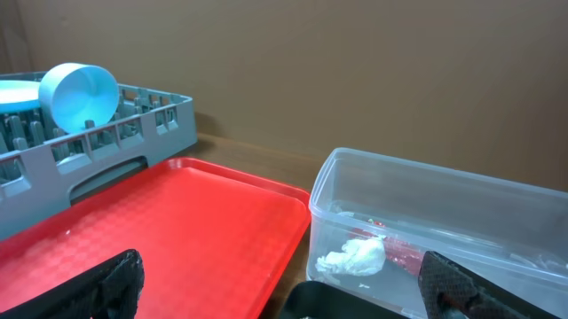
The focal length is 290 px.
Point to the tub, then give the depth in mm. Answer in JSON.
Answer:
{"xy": [461, 191], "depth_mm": 387}

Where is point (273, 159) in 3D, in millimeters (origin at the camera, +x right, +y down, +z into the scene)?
(-16, 2, 613)

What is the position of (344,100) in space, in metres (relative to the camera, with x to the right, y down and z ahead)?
(0.124, -0.113, 0.564)

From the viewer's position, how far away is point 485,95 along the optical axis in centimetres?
47.6

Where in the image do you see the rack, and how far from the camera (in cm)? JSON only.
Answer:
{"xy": [133, 133], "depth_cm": 50.0}

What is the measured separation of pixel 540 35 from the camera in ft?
1.386

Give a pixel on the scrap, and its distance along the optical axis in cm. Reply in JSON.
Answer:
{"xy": [356, 257], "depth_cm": 29.1}

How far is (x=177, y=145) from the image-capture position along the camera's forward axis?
23.46 inches

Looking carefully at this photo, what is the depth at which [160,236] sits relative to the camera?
0.366 meters

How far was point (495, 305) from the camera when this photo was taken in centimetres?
6.2

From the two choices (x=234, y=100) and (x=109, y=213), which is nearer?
(x=109, y=213)

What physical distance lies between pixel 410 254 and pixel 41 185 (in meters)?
0.438

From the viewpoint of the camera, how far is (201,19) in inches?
23.85

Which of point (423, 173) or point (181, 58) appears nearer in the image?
point (423, 173)

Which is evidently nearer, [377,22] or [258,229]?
[258,229]

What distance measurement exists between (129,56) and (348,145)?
0.576 metres

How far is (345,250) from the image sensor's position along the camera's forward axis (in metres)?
0.299

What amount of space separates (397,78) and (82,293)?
54.4 centimetres

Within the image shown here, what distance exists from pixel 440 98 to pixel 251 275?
43.1 centimetres

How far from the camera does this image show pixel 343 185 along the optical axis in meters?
0.434
